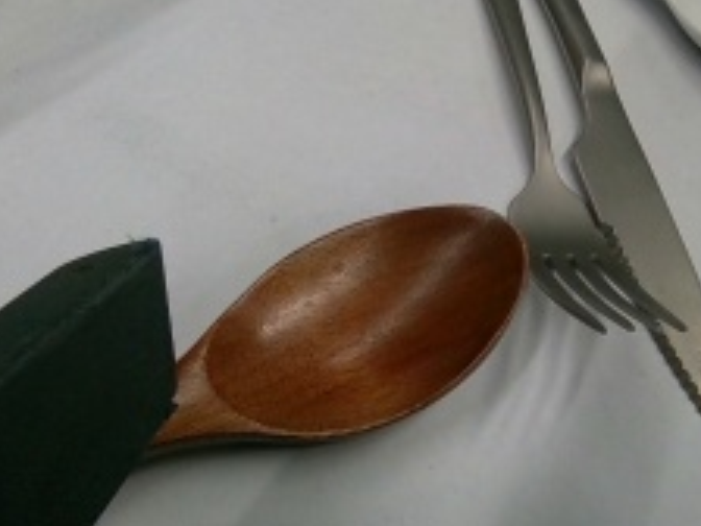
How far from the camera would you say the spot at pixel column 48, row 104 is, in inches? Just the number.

7.1

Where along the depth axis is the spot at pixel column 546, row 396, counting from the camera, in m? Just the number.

0.138

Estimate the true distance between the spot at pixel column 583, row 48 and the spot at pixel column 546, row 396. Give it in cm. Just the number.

11.6

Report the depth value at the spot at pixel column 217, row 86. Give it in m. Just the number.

0.187

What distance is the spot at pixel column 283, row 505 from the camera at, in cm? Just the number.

12.5

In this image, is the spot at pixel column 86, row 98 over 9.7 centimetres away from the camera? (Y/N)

Y

